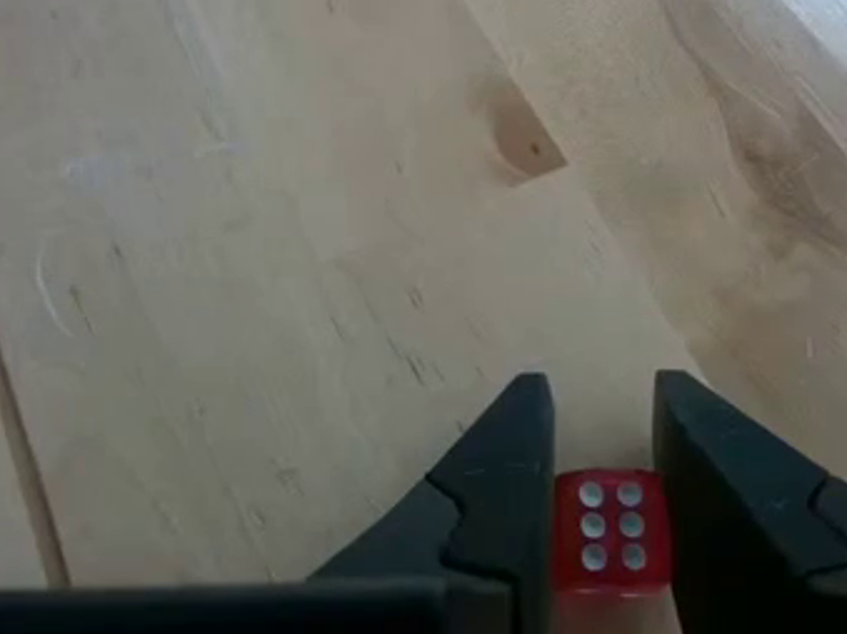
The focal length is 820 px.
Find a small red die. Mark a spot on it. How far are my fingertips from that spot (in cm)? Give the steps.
Where the fingertips would meet: pixel (618, 422), depth ≈ 10.9 cm
Small red die: pixel (613, 537), depth ≈ 9.5 cm
Forward = object depth - fingertip depth = 9.5 - 10.9 = -1.4 cm
Right of the fingertips ≈ -0.2 cm
Down from the fingertips ≈ 1.1 cm
Distance = sqrt(forward^2 + right^2 + down^2) = sqrt((-1.4)^2 + (-0.2)^2 + 1.1^2) = 1.8 cm
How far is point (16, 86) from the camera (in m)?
0.127
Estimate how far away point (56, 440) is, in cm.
10.5
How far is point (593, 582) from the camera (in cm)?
9.3
